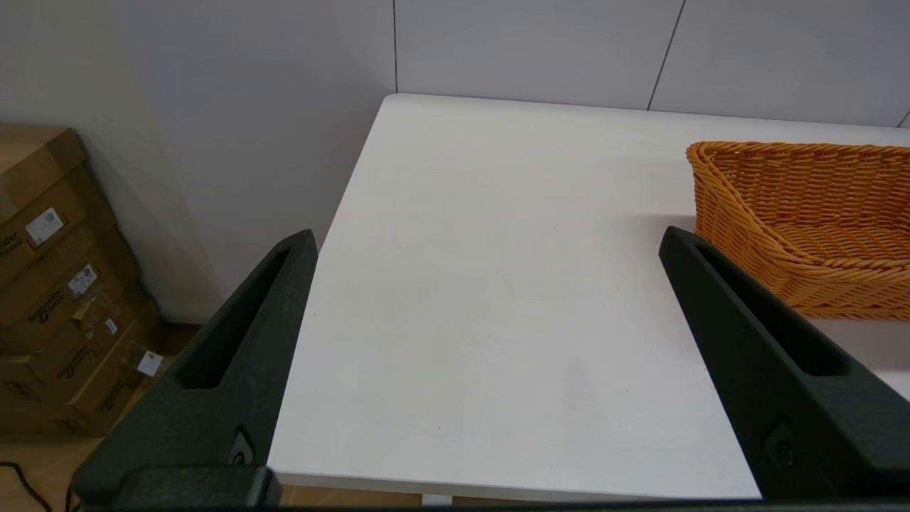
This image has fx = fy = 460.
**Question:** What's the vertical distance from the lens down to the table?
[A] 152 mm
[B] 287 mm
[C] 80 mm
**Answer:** [B]

